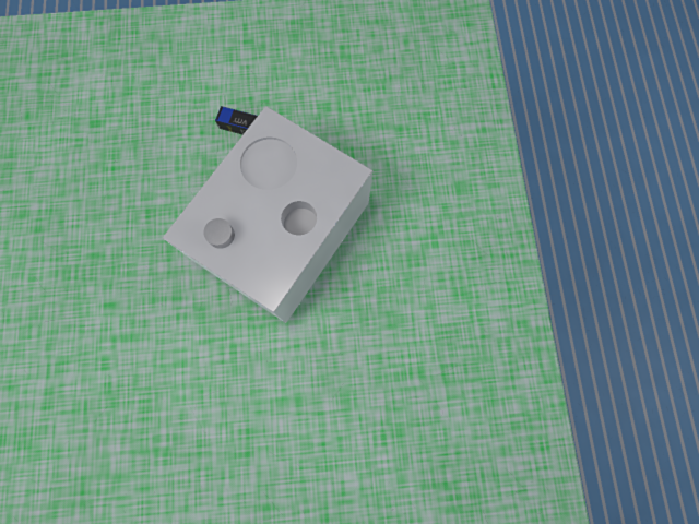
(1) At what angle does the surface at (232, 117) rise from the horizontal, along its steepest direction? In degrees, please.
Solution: 1
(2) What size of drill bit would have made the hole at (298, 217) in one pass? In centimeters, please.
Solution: 3
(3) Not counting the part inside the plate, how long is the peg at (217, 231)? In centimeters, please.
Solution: 1
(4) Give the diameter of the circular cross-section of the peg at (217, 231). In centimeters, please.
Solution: 2
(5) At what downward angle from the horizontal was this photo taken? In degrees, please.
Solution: 76
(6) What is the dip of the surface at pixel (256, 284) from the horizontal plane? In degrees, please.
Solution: 0
